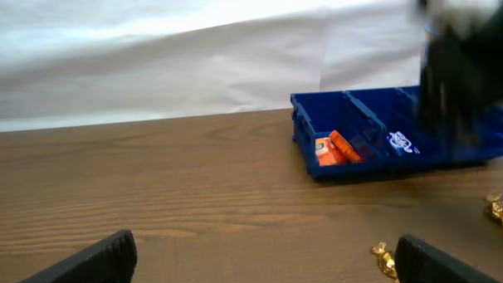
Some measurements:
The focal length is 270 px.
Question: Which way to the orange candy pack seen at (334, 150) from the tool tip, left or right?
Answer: Looks like right.

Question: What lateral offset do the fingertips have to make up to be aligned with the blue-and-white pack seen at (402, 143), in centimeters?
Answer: Just about 20.2 centimeters right.

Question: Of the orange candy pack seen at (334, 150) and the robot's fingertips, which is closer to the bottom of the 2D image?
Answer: The robot's fingertips are closer to the bottom edge than the orange candy pack seen at (334, 150).

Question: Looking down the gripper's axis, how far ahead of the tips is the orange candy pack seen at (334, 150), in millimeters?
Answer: 299 millimeters in the pointing direction.

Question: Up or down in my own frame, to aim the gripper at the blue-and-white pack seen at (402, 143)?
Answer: The gripper should go down.

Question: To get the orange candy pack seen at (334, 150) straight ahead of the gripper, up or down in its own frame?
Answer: Move down.

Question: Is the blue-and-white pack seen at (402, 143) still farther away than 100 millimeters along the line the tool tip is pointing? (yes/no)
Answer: yes

